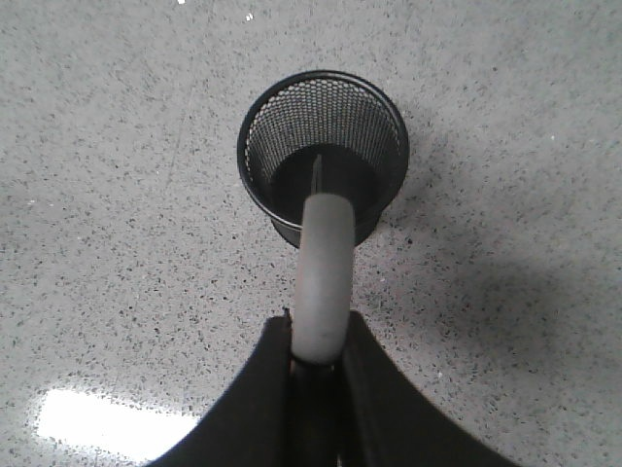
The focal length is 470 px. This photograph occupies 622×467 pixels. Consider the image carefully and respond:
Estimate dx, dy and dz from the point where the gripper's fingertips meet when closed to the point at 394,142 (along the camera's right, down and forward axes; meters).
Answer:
(0.043, -0.076, 0.144)

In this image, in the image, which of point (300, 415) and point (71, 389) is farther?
point (71, 389)

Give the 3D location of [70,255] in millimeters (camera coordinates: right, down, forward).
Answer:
(-171, 22, 335)

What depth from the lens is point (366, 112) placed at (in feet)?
0.90

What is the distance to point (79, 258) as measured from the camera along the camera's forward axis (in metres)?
0.33

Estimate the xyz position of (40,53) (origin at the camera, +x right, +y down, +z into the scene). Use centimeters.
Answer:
(-21.4, -13.3, 37.5)

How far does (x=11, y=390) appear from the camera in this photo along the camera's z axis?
0.31 meters

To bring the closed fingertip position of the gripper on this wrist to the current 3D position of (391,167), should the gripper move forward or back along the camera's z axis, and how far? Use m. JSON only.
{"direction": "forward", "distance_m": 0.151}

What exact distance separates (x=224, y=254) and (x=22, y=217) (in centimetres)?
14.8

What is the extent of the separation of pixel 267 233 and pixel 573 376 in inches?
8.61

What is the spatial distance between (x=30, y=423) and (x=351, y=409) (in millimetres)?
312

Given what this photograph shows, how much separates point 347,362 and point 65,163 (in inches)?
12.99

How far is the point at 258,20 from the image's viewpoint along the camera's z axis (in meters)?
0.38

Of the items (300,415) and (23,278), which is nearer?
(300,415)

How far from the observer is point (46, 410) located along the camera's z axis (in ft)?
1.02

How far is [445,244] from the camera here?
1.075 ft

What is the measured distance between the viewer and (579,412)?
29.9 cm

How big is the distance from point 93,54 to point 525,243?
0.35 metres

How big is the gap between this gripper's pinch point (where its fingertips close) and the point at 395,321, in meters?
0.21

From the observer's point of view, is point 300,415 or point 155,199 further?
point 155,199

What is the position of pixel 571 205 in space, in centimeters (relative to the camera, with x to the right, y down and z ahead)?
(17.7, -1.2, 33.1)

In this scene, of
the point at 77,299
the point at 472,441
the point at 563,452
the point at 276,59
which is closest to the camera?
the point at 472,441

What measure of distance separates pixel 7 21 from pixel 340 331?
0.43 metres

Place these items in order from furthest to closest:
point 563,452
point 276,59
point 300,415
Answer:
point 276,59, point 563,452, point 300,415

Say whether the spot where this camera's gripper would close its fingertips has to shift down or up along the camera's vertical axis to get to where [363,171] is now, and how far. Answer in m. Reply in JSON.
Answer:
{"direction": "up", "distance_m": 0.068}

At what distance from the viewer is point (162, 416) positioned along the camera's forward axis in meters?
0.31

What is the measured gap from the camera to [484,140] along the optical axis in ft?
1.13
